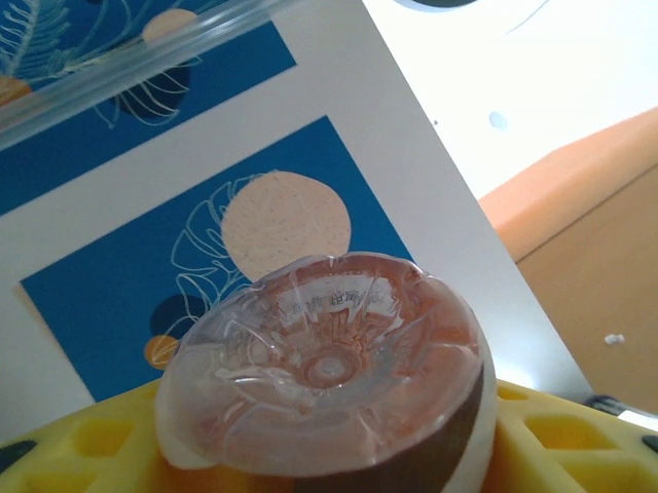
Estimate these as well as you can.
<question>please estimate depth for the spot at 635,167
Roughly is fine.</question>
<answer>Around 115 cm</answer>
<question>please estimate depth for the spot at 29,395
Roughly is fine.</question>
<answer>Around 66 cm</answer>
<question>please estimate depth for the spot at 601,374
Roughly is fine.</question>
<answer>Around 106 cm</answer>
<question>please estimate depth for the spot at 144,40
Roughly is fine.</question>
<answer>Around 69 cm</answer>
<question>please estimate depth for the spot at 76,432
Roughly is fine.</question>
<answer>Around 7 cm</answer>
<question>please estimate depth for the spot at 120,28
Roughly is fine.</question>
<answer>Around 63 cm</answer>
